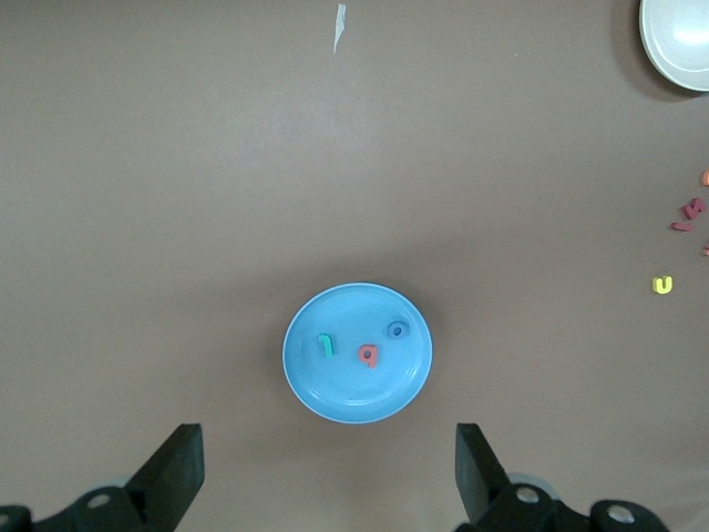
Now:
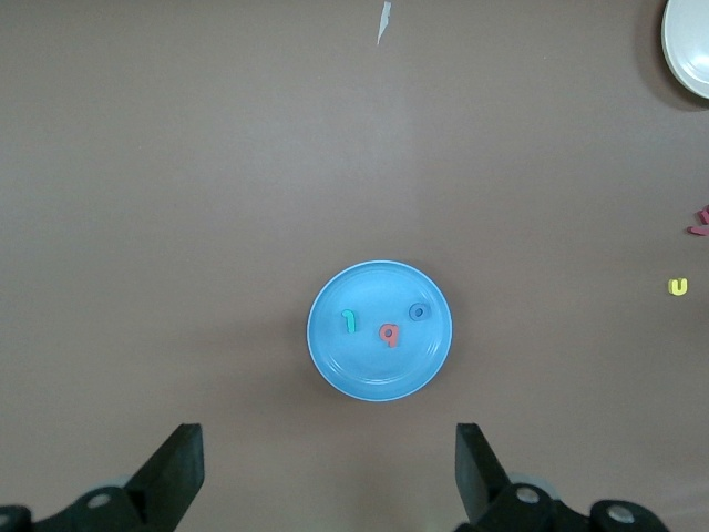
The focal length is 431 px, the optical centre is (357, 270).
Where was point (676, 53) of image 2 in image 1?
[655, 42]
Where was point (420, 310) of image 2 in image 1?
[398, 329]
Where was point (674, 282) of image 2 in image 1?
[658, 280]
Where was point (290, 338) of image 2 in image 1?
[267, 365]
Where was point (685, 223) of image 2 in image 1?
[669, 219]
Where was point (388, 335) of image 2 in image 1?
[367, 356]
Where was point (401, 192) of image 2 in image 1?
[371, 208]
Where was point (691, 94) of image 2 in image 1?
[672, 84]
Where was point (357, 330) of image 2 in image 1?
[335, 354]
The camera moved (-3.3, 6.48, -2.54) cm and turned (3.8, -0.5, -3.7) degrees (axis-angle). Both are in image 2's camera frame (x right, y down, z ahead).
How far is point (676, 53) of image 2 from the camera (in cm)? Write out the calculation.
Match in image 1: (655, 42)
Lens distortion: small
With the camera's turn undone = (655, 42) rotated by (-3.8, 0.5, 3.7) degrees = (664, 95)
Parallax in y = 95 − 53 = 42 px
Pixels from centre = 95 − 270 = -175 px
Depth = (focal length × move down − pixels from centre × move ahead) / parallax = (431 × 6.48 − (-175) × (-2.54)) / 42 = (2792.88 − 444.5) / 42 = 2348.38 / 42 = 55.9 cm
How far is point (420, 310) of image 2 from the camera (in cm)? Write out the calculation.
Match in image 1: (398, 329)
Lens distortion: small
With the camera's turn undone = (398, 329) rotated by (-3.8, 0.5, 3.7) degrees = (397, 361)
Parallax in y = 361 − 310 = 51 px
Pixels from centre = 361 − 270 = 91 px
Depth = (focal length × move down − pixels from centre × move ahead) / parallax = (431 × 6.48 − 91 × (-2.54)) / 51 = (2792.88 − (-231.14)) / 51 = 3024.02 / 51 = 59.3 cm
